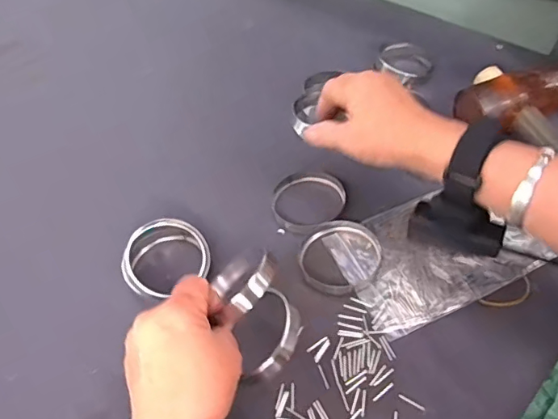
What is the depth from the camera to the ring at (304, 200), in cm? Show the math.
Edge pixels: (270, 204), (346, 204)
True size across the line of sight: about 7.4 cm
Apparent size = 346 - 270 = 76 px
Focal length: about 510 px
Distance = focal length * true size / apparent size = 510 * 7.4 / 76 = 49.7 cm
